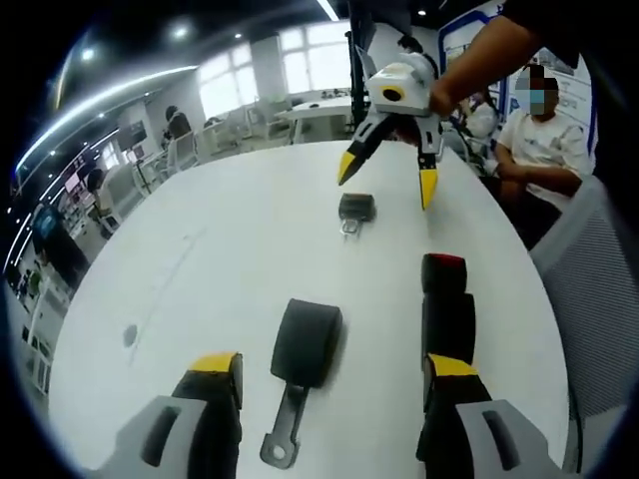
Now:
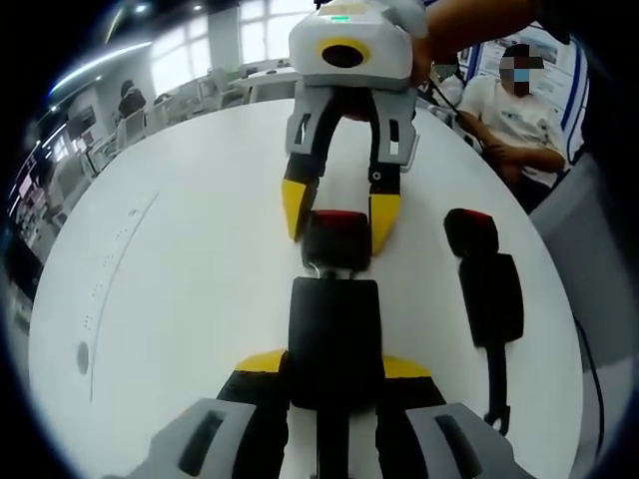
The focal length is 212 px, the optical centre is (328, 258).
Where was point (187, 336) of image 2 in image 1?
[220, 329]
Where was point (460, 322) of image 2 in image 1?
[415, 348]
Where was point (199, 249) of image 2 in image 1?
[237, 274]
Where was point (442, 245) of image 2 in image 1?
[417, 285]
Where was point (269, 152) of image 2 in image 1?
[297, 200]
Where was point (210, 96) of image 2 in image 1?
[258, 123]
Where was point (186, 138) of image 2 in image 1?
[233, 175]
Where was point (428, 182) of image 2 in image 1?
[424, 228]
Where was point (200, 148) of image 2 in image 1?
[244, 188]
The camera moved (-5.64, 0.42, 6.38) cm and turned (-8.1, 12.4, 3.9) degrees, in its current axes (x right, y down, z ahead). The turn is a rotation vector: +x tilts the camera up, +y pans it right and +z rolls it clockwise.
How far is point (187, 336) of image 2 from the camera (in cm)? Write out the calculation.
In image 1: (220, 329)
Lens distortion: too large to triangulate
Depth by eye ≈ 12.6 cm
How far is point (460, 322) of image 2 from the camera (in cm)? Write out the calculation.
In image 1: (415, 348)
Lens distortion: too large to triangulate
Depth by eye ≈ 13.6 cm
